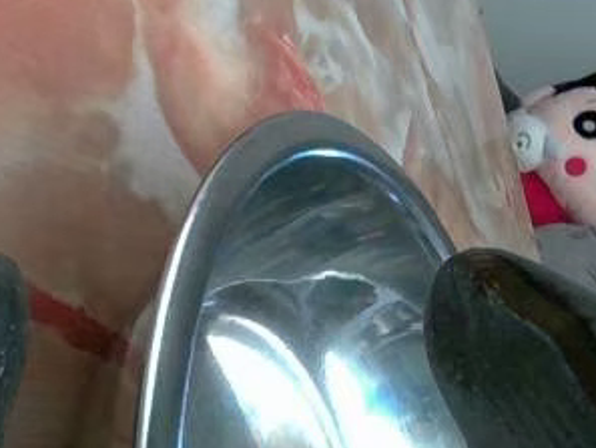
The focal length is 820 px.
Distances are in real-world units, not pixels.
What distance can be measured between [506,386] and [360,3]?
0.302 m

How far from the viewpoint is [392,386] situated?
20.8 centimetres

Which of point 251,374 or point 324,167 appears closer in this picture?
point 324,167

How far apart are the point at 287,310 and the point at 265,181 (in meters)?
0.057

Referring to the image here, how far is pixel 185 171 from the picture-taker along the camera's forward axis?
0.656 feet

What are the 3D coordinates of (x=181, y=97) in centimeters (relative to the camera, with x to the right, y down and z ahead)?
(-3.0, -3.2, 20.7)

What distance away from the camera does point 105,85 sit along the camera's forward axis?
0.180 meters

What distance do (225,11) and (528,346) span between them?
0.183 meters

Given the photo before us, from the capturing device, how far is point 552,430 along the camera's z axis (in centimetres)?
7.9

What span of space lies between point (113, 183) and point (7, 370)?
0.083 meters

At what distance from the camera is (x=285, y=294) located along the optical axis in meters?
0.192

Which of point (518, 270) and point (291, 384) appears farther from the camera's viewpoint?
point (291, 384)

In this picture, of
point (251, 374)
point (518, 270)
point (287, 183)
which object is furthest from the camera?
point (251, 374)

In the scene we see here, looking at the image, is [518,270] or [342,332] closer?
[518,270]

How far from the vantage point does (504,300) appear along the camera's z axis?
0.293ft

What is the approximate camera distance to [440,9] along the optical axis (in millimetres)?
511

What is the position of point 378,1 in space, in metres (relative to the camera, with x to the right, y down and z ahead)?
(0.037, -0.105, 0.396)

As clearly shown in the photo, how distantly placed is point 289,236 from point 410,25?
11.24 inches

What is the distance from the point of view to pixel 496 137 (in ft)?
1.780

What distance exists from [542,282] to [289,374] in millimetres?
120

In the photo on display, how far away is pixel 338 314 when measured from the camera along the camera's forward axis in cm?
20.1

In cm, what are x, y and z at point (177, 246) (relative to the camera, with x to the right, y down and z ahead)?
(-1.7, 0.3, 11.5)

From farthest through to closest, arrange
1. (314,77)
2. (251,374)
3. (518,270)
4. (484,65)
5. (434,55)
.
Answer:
(484,65) > (434,55) > (314,77) > (251,374) > (518,270)
